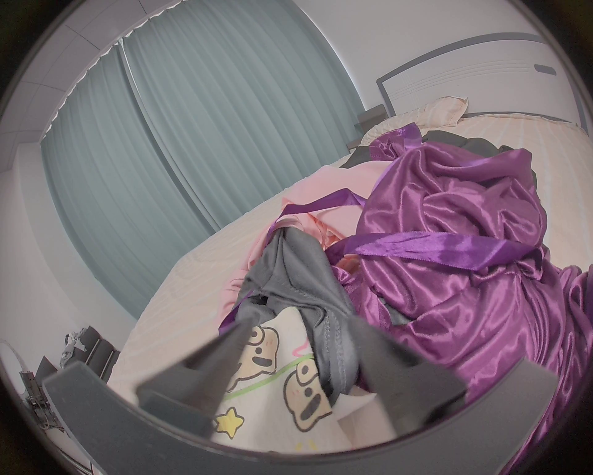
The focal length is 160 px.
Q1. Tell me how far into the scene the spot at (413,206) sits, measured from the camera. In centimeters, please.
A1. Roughly 8.8 cm from the viewpoint.

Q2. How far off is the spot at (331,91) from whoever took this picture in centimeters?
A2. Roughly 114.9 cm.

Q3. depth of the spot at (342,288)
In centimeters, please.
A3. The depth is 10.0 cm.

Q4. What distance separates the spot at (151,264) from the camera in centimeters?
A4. It's 120.1 cm away.

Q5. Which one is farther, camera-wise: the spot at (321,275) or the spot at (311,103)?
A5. Probably the spot at (311,103).

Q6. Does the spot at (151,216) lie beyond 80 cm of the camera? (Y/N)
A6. Y

